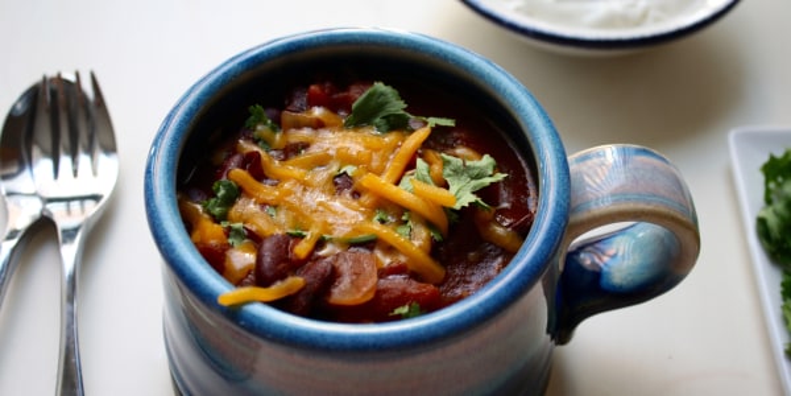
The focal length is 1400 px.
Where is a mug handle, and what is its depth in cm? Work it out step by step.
Pixel: (636, 238)
Opposite edges: (562, 343), (651, 151)
Size in the image = sqrt((651 - 562)^2 + (343 - 151)^2) = 212 px
Actual size ≈ 5.6 cm
Distance = focal length * actual size / size in the image = 1400 * 5.6 / 212 = 37.0 cm
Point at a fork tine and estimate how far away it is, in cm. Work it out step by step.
Pixel: (82, 130)
Opposite edges: (78, 73), (85, 170)
Size in the image = sqrt((85 - 78)^2 + (170 - 73)^2) = 97 px
Actual size ≈ 3.2 cm
Distance = focal length * actual size / size in the image = 1400 * 3.2 / 97 = 46.2 cm
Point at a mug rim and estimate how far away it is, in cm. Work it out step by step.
Pixel: (361, 333)
Opposite edges: (148, 202), (567, 202)
Size in the image = 567 - 148 = 419 px
Actual size ≈ 10.2 cm
Distance = focal length * actual size / size in the image = 1400 * 10.2 / 419 = 34.1 cm
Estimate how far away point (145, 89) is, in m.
0.489
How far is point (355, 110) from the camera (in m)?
0.386
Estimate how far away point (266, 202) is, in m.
0.364
